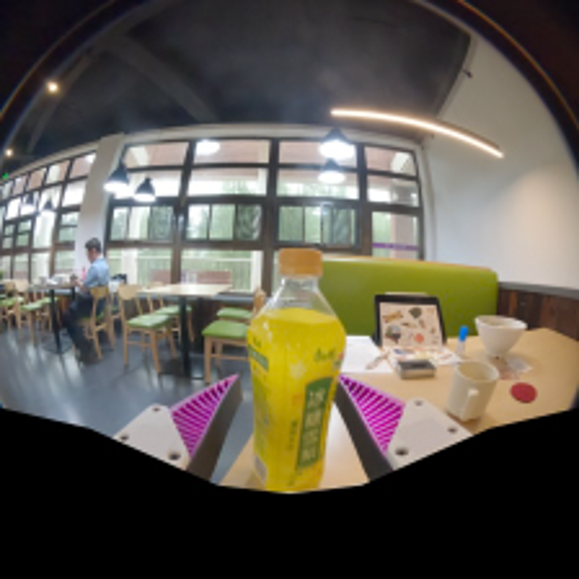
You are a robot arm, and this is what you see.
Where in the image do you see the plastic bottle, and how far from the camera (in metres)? 295,370, 0.13 metres
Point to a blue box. no blue box in view
